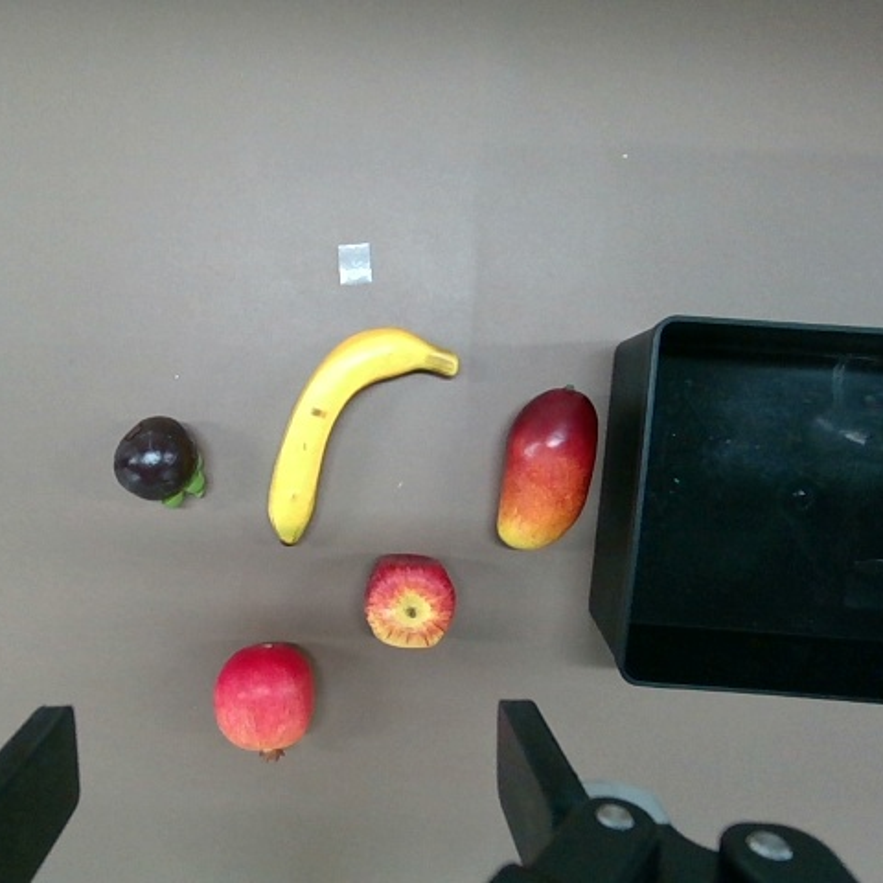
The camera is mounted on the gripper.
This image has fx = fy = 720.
(1) To centre the box located at (622, 499) in view, should the wrist camera pan left or right?
Solution: right
(2) Which is safer from a crop that removes the top part of the photo, the banana or the apple?
Solution: the apple
(3) Scanning the photo bottom row first and moving up, which gets encountered later, the banana or the apple?
Solution: the banana
(4) If the camera swivels sideways, in which direction, right or left, does the box located at (622, 499) get centred before it is lost?
Solution: right
